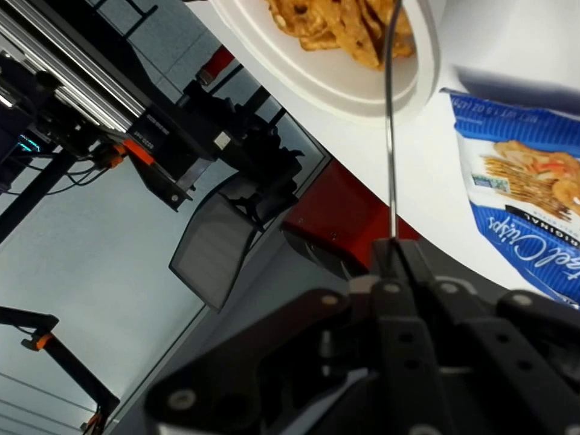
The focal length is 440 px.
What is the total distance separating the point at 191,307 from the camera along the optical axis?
2.902 m

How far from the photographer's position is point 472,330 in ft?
0.322

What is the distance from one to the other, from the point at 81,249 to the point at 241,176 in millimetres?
1041

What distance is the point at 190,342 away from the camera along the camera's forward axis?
9.706ft

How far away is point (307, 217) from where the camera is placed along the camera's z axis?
7.437ft

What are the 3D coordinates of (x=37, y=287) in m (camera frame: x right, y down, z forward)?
(-1.299, 0.363, 2.350)

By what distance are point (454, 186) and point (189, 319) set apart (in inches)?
108.35

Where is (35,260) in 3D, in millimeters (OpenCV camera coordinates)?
(-1279, 219, 2304)

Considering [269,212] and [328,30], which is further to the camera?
[269,212]

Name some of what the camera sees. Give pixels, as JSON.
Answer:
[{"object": "thin handle", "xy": [390, 145]}]

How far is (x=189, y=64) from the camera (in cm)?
231.0

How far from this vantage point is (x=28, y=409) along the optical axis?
2469 mm

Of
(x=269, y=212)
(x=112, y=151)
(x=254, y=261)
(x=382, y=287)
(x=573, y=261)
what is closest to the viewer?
(x=382, y=287)

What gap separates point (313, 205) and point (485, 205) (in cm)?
198.8

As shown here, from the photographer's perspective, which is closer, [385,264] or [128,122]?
[385,264]

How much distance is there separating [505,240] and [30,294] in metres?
2.542

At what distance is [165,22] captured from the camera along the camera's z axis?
86.34 inches

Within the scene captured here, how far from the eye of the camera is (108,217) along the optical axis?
2428 mm
